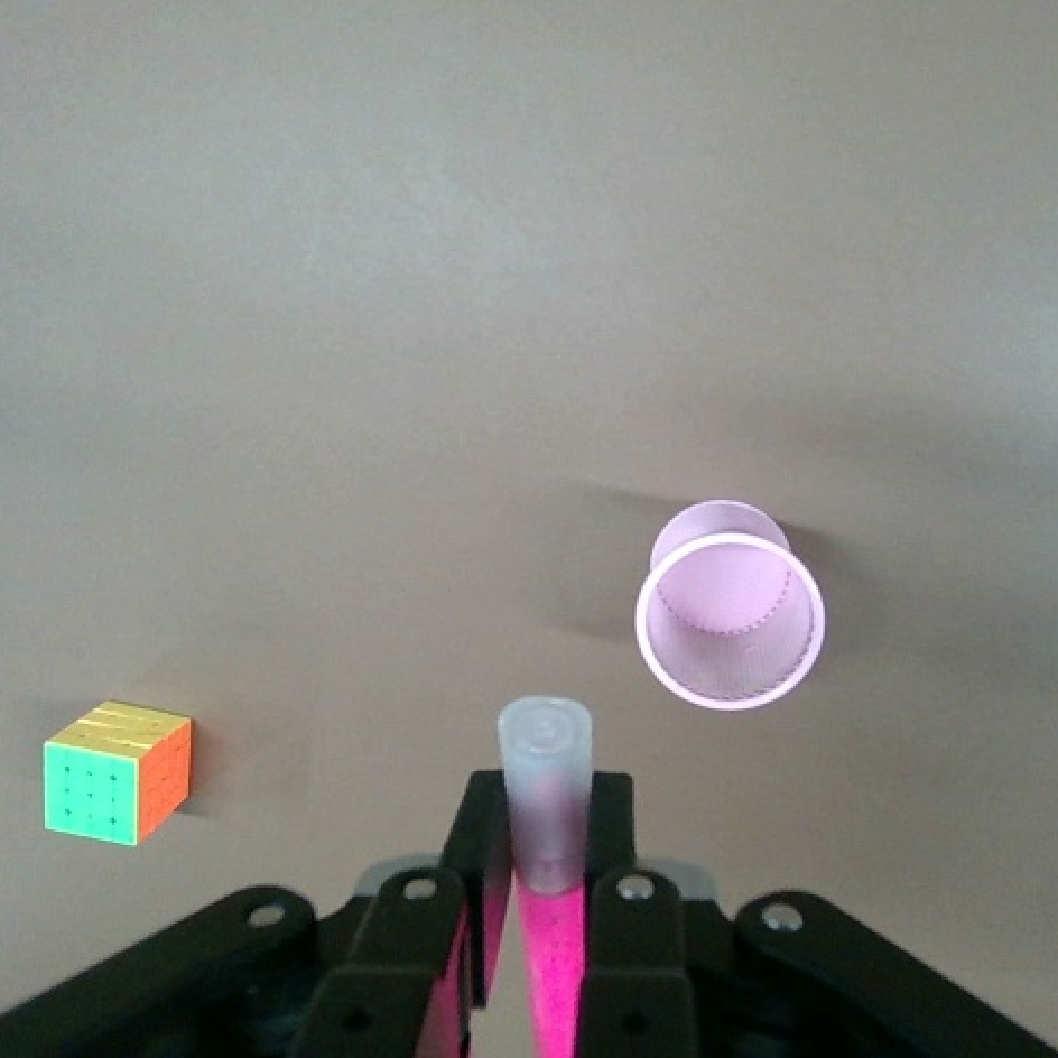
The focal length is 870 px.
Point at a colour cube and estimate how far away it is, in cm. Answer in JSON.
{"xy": [115, 774], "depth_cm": 51.0}
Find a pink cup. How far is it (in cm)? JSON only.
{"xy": [731, 606], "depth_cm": 51.1}
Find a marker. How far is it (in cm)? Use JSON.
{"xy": [548, 790], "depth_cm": 15.4}
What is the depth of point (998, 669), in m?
0.510
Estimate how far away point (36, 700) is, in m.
0.571
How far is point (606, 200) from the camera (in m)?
0.469
